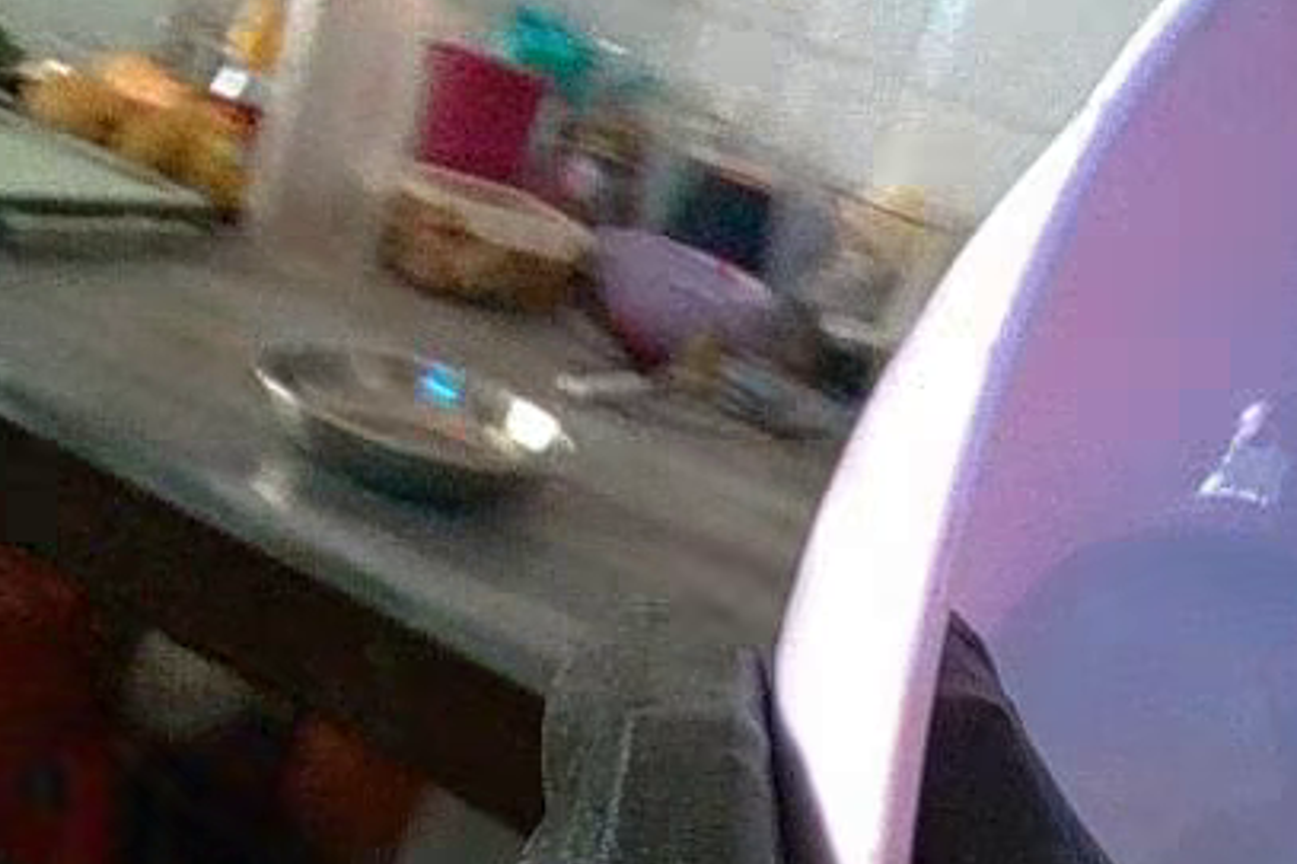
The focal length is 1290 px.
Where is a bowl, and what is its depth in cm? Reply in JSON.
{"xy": [374, 403], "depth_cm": 57.4}
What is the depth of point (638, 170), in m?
1.07
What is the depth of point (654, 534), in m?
0.58
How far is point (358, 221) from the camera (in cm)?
79.3
